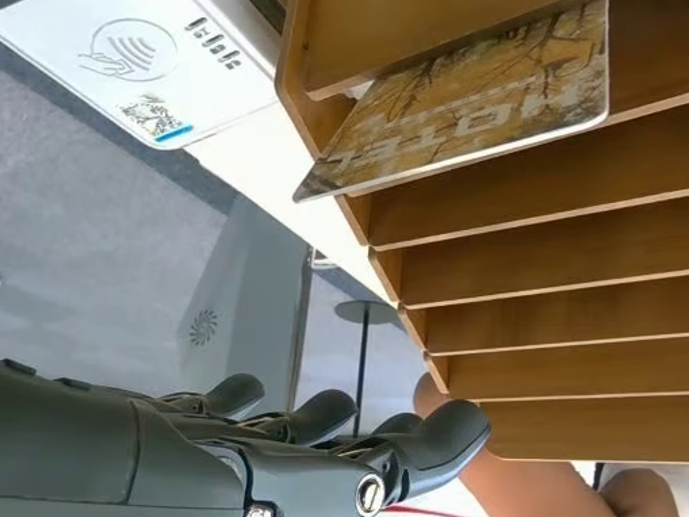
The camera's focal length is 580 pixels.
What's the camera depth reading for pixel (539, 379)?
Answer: Maybe 0.216 metres.
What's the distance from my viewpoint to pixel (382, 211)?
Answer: Its depth is about 0.200 metres.
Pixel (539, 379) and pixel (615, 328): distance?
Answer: Looks like 0.036 metres.
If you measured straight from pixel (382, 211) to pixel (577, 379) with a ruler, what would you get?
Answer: Close to 0.091 metres.
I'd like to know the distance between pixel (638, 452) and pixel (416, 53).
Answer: Somewhere around 0.161 metres.
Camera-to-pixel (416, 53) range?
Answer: Pixel (416, 53) sits about 0.147 metres away.
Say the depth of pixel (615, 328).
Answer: I'd estimate 0.192 metres.
